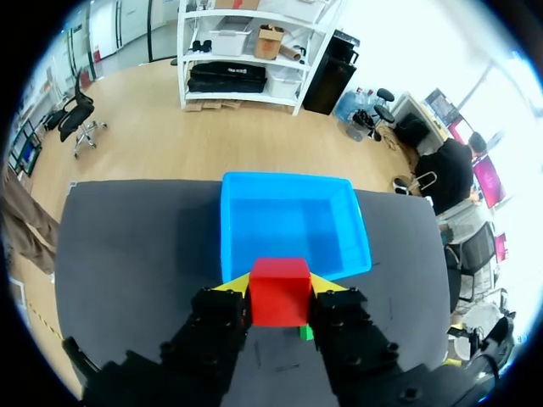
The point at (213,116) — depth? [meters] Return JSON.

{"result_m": 1.35}

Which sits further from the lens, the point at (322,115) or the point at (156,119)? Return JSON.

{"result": "point at (322,115)"}

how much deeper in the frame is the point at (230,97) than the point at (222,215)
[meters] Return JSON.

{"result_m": 1.11}

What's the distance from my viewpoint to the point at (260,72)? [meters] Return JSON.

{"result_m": 1.32}

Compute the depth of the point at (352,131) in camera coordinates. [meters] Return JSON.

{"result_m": 1.67}

